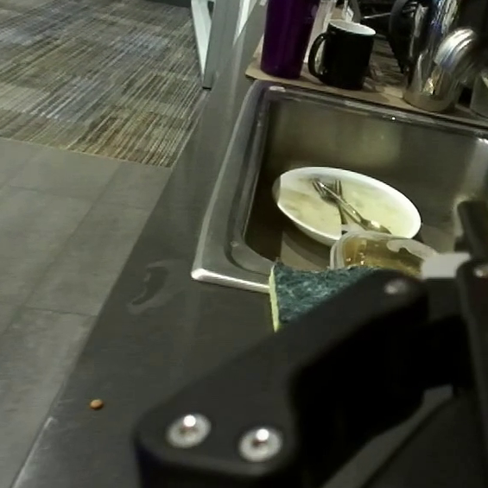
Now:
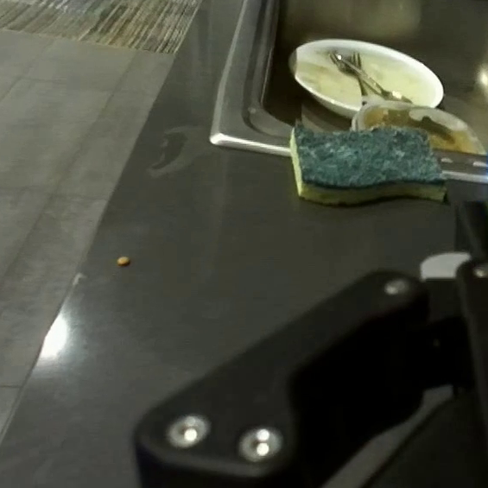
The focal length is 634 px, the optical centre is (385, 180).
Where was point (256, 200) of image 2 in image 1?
[233, 339]
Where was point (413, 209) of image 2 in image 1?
hidden
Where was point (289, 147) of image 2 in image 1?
[268, 284]
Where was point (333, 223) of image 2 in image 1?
hidden
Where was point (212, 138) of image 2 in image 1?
[193, 273]
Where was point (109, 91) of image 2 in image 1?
[90, 201]
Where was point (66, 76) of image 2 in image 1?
[49, 184]
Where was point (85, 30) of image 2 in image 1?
[73, 139]
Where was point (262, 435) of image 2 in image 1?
on the gripper
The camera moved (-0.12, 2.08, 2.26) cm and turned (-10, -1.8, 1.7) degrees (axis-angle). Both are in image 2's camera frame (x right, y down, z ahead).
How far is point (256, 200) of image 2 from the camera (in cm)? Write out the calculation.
In image 1: (233, 339)
Lens distortion: small
Corrected for the turn = (233, 339) rotated by (10, 1.8, -1.7) degrees = (261, 228)
Shift in y = 228 − 200 = 28 px
Pixels from centre = 228 − 180 = 48 px
Depth = (focal length × move down − pixels from centre × move ahead) / shift = (634 × 2.08 − 48 × 2.26) / 28 = (1318.72 − 108.48) / 28 = 1210.24 / 28 = 43.2 cm
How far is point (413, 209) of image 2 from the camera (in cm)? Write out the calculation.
In image 1: hidden, so can't triangulate
Depth by eye ≈ 45.7 cm
